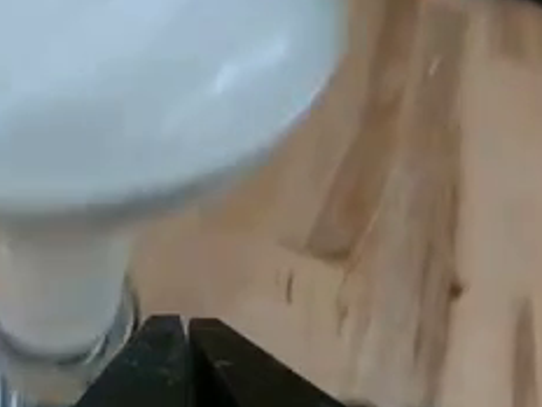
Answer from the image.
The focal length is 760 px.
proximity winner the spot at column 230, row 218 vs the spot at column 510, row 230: The spot at column 230, row 218
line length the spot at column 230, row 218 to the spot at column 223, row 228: 7 millimeters
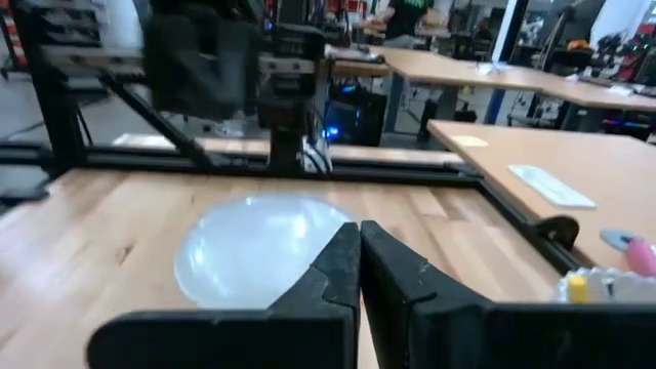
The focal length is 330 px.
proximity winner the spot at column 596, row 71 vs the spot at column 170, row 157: The spot at column 170, row 157
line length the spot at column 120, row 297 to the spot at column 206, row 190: 225 millimeters
